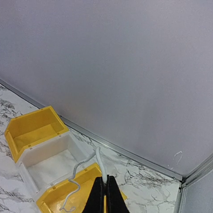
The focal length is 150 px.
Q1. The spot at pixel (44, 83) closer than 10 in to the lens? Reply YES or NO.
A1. NO

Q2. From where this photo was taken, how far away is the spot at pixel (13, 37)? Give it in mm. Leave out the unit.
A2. 474

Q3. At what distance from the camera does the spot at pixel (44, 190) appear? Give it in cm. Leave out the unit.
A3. 28.4

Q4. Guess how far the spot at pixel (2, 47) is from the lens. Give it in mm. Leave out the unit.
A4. 532

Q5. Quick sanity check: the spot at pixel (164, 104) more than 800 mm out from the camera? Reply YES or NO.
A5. NO

